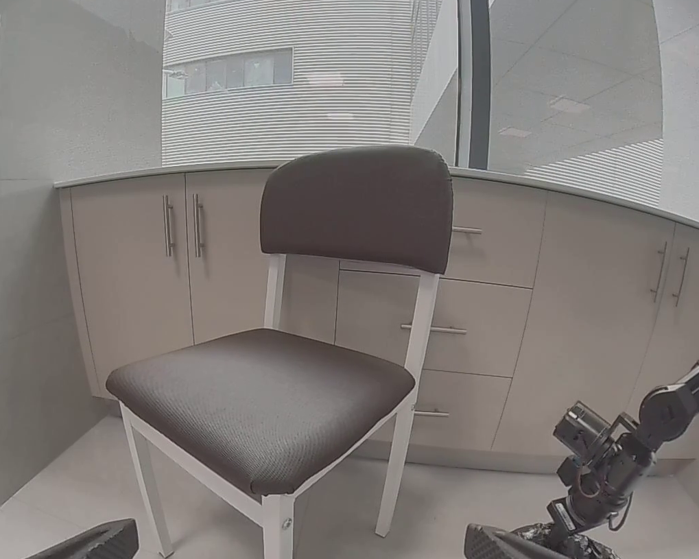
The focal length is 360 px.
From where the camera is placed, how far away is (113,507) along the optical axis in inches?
24.63

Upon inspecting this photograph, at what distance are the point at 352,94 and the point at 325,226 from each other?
0.91 m

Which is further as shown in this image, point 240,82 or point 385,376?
point 240,82

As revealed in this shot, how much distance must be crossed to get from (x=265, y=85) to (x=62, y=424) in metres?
1.40

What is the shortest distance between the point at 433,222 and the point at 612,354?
0.65 meters

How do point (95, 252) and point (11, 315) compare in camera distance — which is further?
point (95, 252)

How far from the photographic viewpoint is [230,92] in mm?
1327

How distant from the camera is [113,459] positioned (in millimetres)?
793

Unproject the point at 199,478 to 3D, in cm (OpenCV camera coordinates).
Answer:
(-18.0, 24.0, 36.2)

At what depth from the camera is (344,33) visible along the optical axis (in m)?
1.27

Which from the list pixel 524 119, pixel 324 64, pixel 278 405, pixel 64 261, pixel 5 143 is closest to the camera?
pixel 278 405

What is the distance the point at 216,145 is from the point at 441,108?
869mm

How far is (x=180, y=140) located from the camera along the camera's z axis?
1360 mm

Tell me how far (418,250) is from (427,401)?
1.516ft

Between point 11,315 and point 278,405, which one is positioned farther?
point 11,315

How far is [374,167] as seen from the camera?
0.60 meters

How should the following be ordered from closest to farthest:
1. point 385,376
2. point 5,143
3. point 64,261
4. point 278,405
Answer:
point 278,405, point 385,376, point 5,143, point 64,261

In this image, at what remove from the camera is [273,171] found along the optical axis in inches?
28.09

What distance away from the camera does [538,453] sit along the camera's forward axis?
86.7 cm

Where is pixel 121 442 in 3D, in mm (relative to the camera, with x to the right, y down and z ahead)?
(-707, 489, 877)

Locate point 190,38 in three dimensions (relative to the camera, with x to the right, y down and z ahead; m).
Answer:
(-0.617, -1.049, 1.289)

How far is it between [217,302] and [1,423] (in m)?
0.65

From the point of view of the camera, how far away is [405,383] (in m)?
0.55
